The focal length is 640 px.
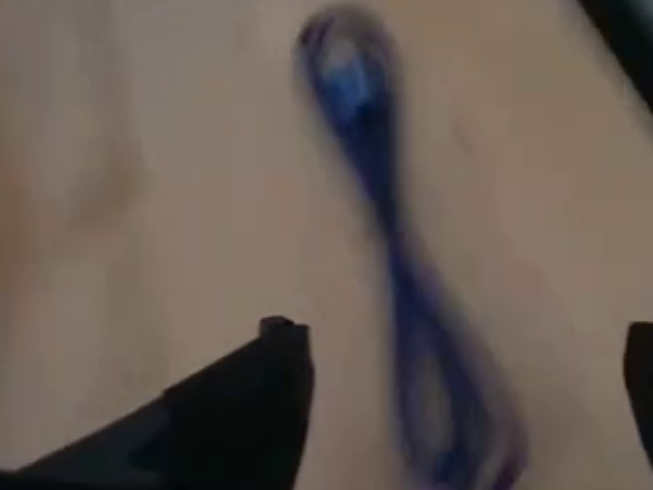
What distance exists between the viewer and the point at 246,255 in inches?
6.70

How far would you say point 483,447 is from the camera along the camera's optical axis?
13.8cm

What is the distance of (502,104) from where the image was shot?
0.582ft

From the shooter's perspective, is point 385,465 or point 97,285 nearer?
point 385,465

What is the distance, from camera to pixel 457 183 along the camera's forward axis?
169 mm

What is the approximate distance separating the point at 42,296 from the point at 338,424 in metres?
0.09

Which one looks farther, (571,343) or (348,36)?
(348,36)

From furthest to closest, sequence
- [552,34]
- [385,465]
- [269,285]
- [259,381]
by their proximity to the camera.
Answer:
[552,34], [269,285], [385,465], [259,381]

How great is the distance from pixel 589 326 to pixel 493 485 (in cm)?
4.4

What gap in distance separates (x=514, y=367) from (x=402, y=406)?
2.8 cm

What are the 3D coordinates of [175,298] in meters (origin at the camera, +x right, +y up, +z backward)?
(-0.037, -0.014, -0.168)

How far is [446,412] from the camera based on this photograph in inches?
5.65

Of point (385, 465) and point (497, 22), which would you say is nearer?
point (385, 465)

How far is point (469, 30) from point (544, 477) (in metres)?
0.13

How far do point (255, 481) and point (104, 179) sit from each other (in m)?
0.13

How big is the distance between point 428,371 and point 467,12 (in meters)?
0.12

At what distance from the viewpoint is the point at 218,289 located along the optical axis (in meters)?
0.17

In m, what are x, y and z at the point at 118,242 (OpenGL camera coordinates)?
(-0.054, 0.001, -0.179)

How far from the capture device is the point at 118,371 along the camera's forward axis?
0.533ft

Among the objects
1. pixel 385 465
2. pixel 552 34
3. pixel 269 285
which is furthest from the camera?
pixel 552 34

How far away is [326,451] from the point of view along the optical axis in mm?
145

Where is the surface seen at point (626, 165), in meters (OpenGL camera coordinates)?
(0.081, 0.022, -0.162)

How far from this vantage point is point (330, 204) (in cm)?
17.3
